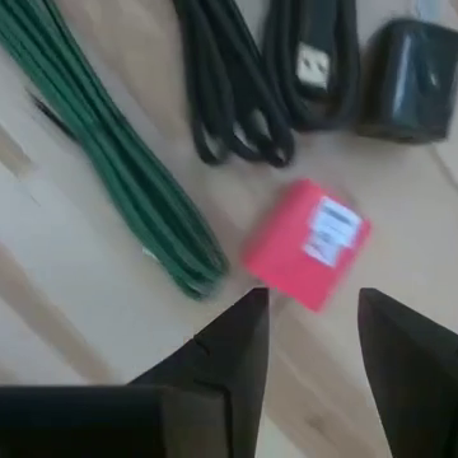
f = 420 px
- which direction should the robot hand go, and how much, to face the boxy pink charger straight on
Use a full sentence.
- Lining up the fingers on the boxy pink charger means moving them 0.1 centimetres to the left and 0.3 centimetres up.
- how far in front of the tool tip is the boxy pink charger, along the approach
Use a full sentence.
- The forward distance from the fingertips along the gripper's axis to the boxy pink charger is 3.5 centimetres.
